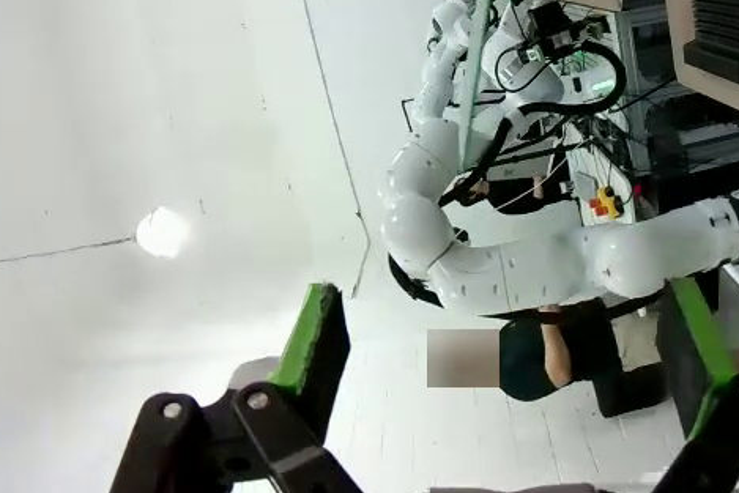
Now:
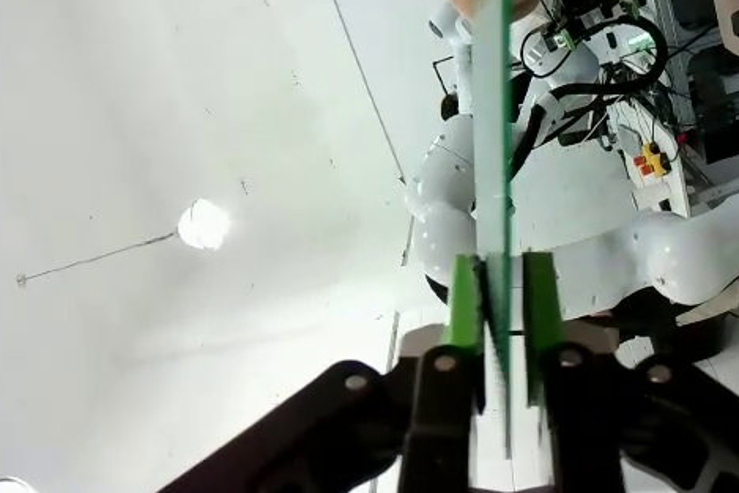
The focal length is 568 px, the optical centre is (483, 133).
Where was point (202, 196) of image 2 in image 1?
[162, 204]
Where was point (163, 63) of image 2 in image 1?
[136, 71]
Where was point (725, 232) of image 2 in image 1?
[667, 235]
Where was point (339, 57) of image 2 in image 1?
[309, 87]
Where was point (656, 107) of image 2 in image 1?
[614, 154]
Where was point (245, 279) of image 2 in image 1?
[193, 296]
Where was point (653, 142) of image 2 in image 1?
[608, 186]
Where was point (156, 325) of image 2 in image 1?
[101, 331]
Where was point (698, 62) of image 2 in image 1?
[656, 117]
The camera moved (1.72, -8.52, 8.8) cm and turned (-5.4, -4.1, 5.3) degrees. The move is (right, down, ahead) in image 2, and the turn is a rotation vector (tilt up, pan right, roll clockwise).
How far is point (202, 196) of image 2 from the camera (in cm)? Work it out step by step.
In image 1: (162, 204)
Lens distortion: too large to triangulate
Depth: about 561.2 cm
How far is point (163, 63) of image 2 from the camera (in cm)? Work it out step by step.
In image 1: (136, 71)
Lens distortion: too large to triangulate
Depth: about 496.7 cm
